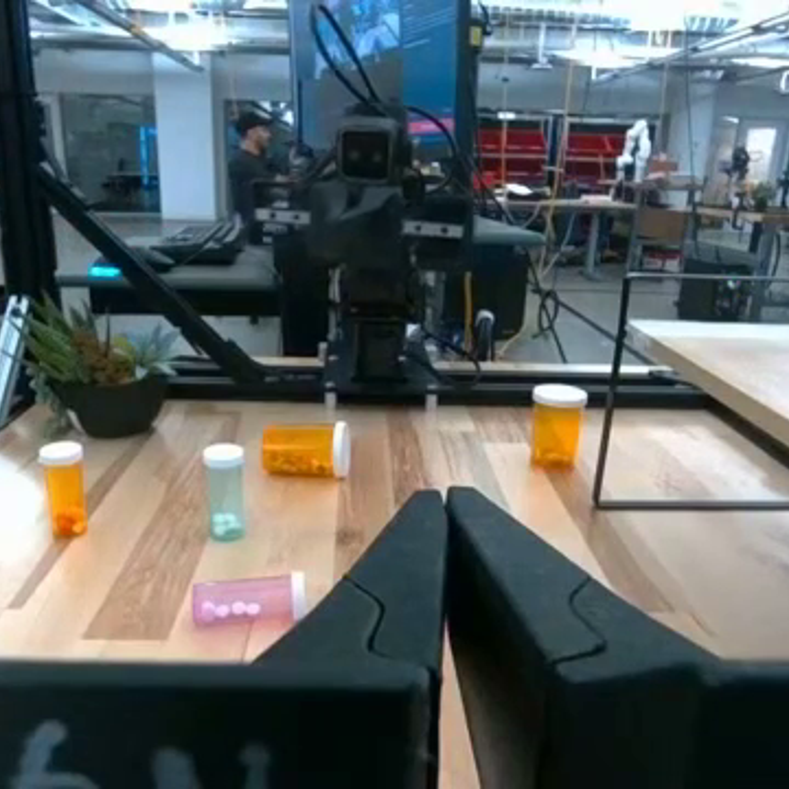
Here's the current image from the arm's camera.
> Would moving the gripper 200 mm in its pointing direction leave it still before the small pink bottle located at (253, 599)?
Yep
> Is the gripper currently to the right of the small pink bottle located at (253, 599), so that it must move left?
Yep
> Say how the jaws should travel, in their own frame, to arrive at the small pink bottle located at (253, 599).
87 mm to the left, then 209 mm down, then 262 mm forward
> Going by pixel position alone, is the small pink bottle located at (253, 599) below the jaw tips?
Yep
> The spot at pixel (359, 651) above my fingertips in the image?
Nope
